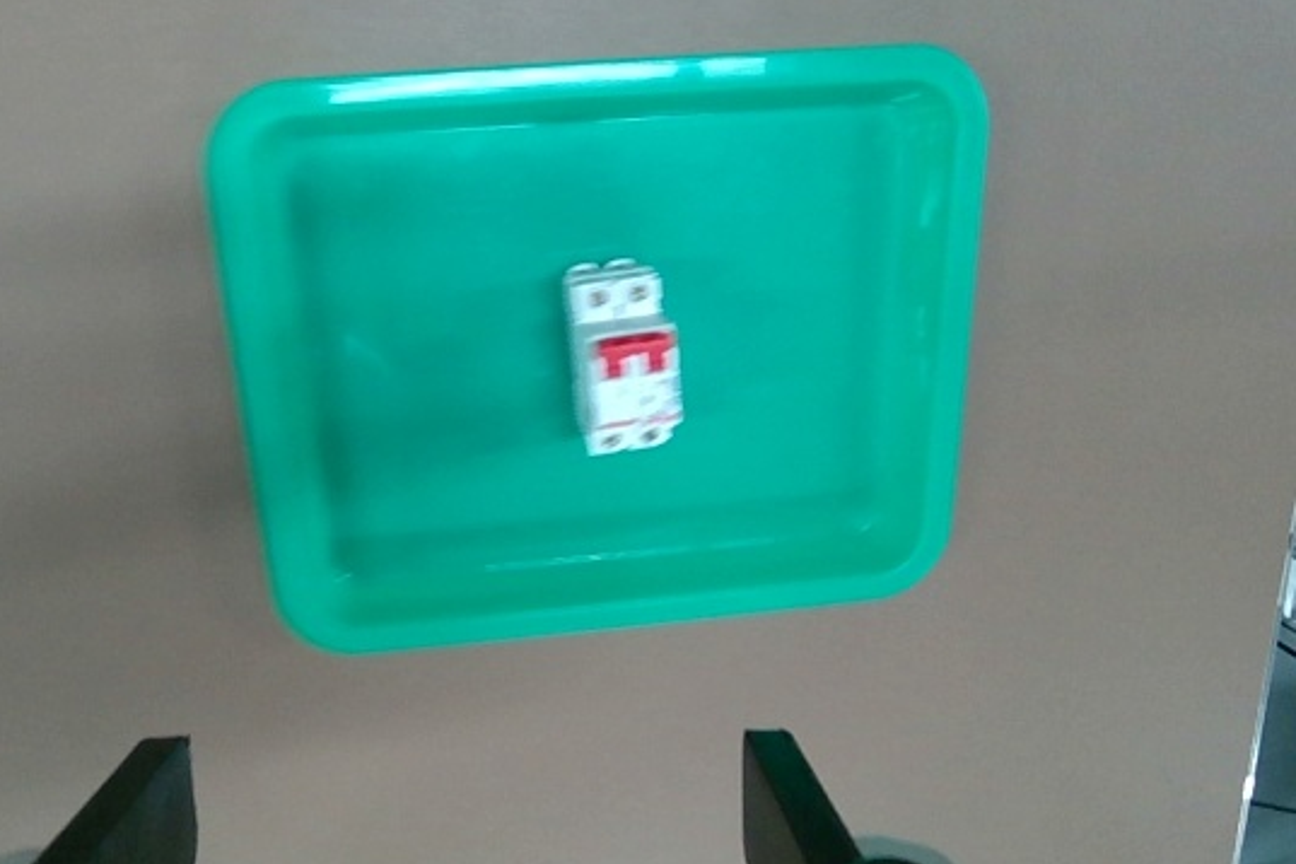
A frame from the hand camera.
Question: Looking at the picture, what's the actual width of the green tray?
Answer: I'd say 332 mm.

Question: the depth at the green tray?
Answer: That's 416 mm.

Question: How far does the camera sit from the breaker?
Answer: 373 mm, roughly.

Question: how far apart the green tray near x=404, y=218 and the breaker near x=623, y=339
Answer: Looks like 117 mm.

